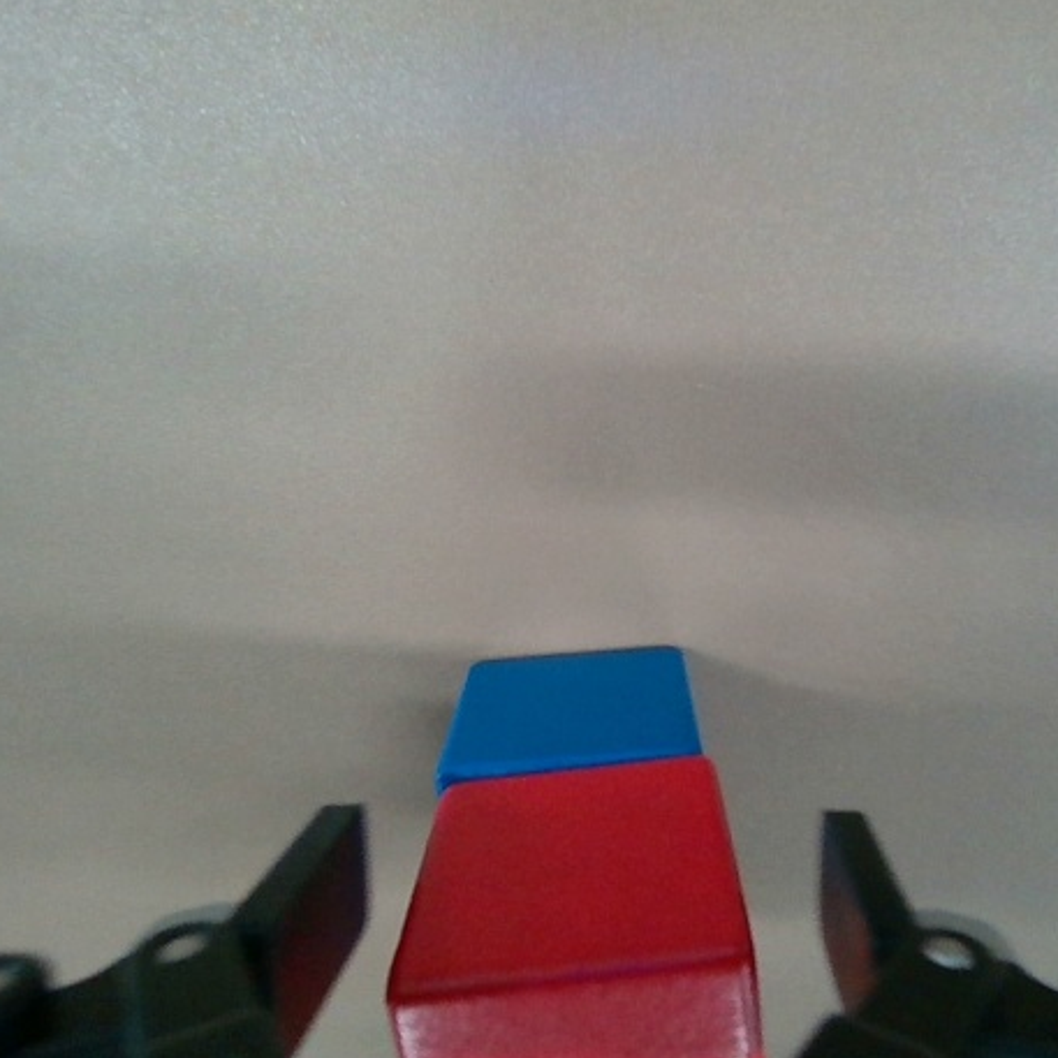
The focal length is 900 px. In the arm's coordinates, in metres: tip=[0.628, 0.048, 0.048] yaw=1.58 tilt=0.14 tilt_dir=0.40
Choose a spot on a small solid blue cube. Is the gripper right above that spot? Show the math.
Small solid blue cube: at (559, 711)
Where the gripper would land: (602, 843)
Offset right in the picture: about -0.009 m
Offset up in the picture: about 0.017 m
Picture right, in the arm's axes = (cos(yaw), sin(yaw)) = (cos(1.58), sin(1.58)) = (-0.009, 1.000)
Picture up, in the arm's axes = (-sin(yaw), cos(yaw)) = (-1.000, -0.009)
Move = offset right * picture right + offset up * picture up = -0.009 * (-0.009, 1.000) + 0.017 * (-1.000, -0.009) = (-0.017, -0.009) m
Target = tip + move = (0.628, 0.048) + (-0.017, -0.009) = (0.611, 0.039) m
Distance to move = sqrt((-0.017)^2 + (-0.009)^2) = 0.019 m
Lined up (within 0.02 m)? 0.019 < 0.02, so yes
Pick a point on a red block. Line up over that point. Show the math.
Red block: at (575, 931)
Where the gripper would land: (602, 843)
Offset right in the picture: about -0.004 m
Offset up in the picture: about 0.012 m, after correcting for the viewing angle (in raw pixels, the point is below the landing spot)
Picture right, in the arm's axes = (cos(yaw), sin(yaw)) = (cos(1.58), sin(1.58)) = (-0.009, 1.000)
Picture up, in the arm's axes = (-sin(yaw), cos(yaw)) = (-1.000, -0.009)
Move = offset right * picture right + offset up * picture up = -0.004 * (-0.009, 1.000) + 0.012 * (-1.000, -0.009) = (-0.012, -0.004) m
Target = tip + move = (0.628, 0.048) + (-0.012, -0.004) = (0.616, 0.044) m
Distance to move = sqrt((-0.012)^2 + (-0.004)^2) = 0.013 m
Lined up to begin with (within 0.02 m)? 0.013 < 0.02, so yes
